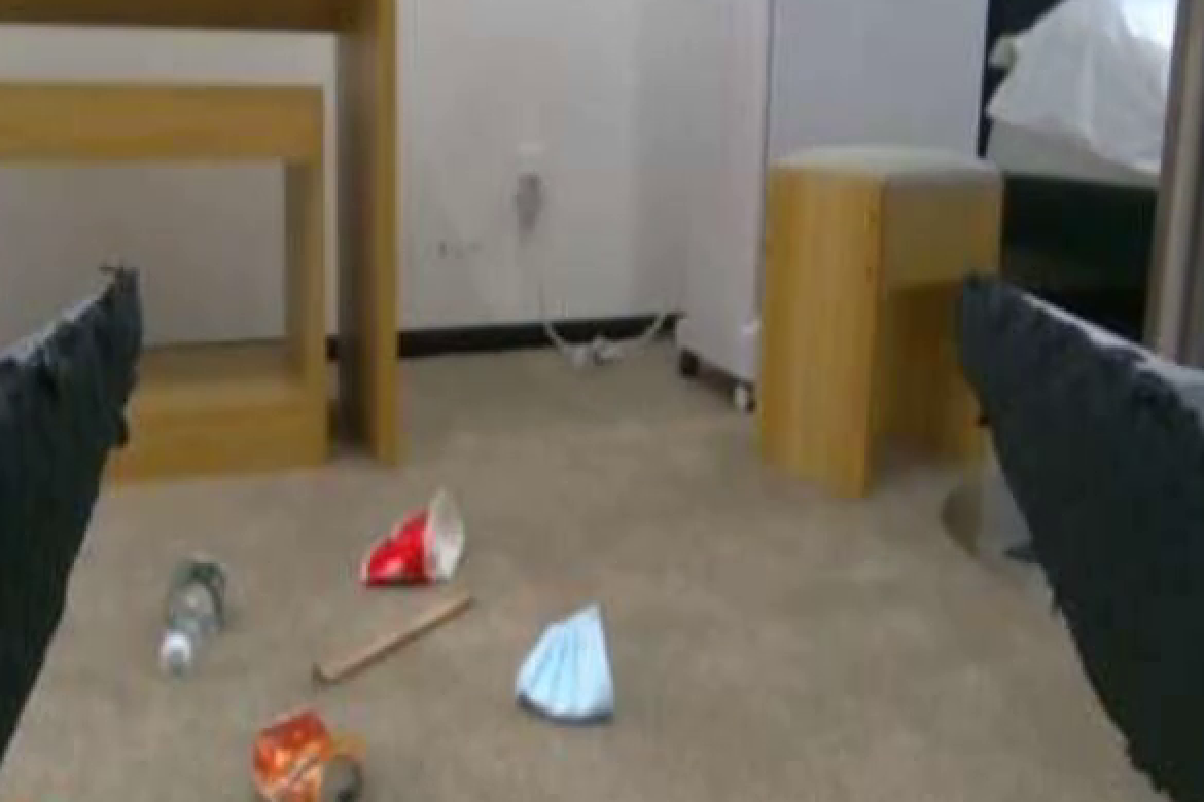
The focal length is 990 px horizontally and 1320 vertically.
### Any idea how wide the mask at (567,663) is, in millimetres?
Width-wise, the mask at (567,663) comes in at 95 millimetres.

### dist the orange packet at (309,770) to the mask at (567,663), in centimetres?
The segment joining the orange packet at (309,770) and the mask at (567,663) has a length of 28.4 centimetres.

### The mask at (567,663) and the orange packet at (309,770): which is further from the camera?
For the mask at (567,663) versus the orange packet at (309,770), the deeper object is the mask.

